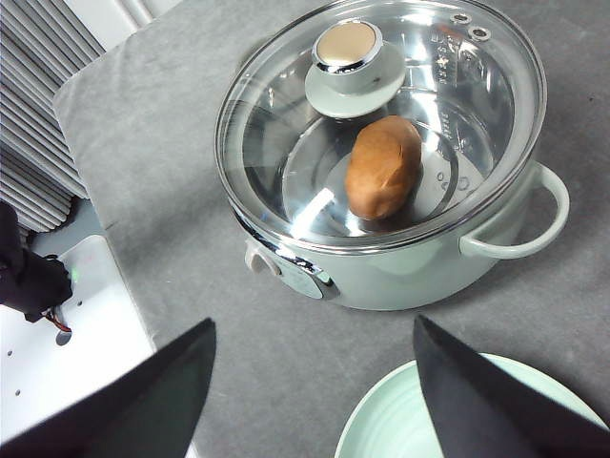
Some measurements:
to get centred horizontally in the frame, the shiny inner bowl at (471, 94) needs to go left.
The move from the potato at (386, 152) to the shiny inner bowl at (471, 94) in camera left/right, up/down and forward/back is 0.07m right, 0.05m up and 0.02m forward.
